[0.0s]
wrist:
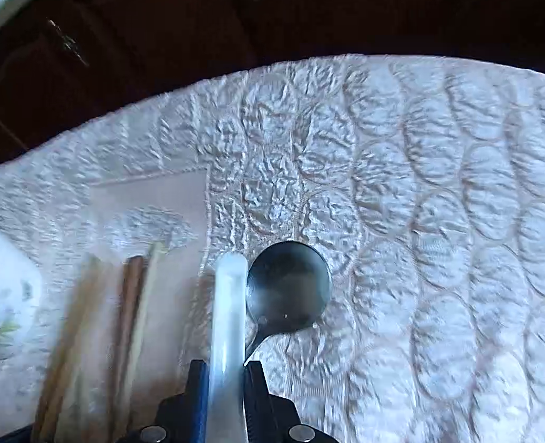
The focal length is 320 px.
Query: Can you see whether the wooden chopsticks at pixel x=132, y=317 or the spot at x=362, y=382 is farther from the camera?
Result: wooden chopsticks at pixel x=132, y=317
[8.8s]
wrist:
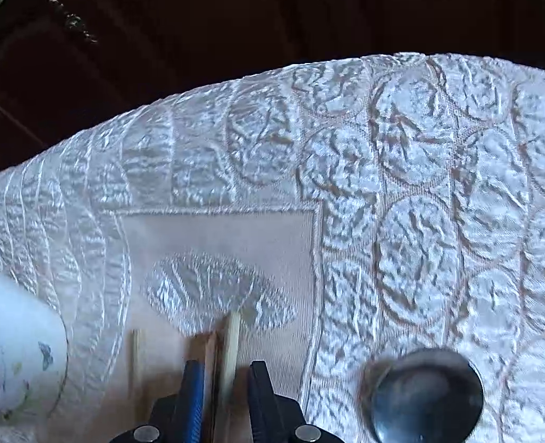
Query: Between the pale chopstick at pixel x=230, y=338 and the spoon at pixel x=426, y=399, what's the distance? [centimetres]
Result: 7.8
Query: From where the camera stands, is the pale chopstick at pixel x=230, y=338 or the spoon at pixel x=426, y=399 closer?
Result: spoon
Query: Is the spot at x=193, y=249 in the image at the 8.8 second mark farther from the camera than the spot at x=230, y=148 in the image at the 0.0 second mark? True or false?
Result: False.
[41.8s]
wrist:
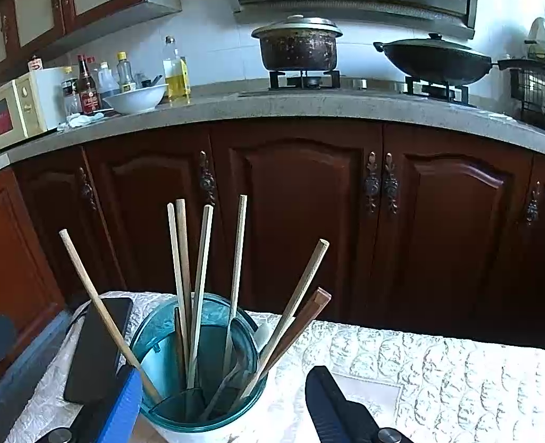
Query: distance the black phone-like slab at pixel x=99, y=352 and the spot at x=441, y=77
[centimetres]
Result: 101.0
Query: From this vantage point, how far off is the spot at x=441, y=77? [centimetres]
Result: 76.5
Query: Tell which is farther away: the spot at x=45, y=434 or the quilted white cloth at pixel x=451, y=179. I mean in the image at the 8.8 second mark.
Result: spot at x=45, y=434
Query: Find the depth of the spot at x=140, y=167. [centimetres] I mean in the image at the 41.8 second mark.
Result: 82.7
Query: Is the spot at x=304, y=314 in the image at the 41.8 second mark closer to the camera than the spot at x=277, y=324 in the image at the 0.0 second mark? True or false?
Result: False.
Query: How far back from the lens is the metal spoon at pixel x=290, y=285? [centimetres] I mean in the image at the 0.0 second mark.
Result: 14.0
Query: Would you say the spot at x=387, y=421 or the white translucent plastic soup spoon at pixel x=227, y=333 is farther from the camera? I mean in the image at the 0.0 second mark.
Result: white translucent plastic soup spoon at pixel x=227, y=333
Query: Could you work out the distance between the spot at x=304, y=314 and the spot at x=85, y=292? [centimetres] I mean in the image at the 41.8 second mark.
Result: 121.2
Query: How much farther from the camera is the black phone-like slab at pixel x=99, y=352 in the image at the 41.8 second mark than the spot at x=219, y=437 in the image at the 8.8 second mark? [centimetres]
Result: 25.1
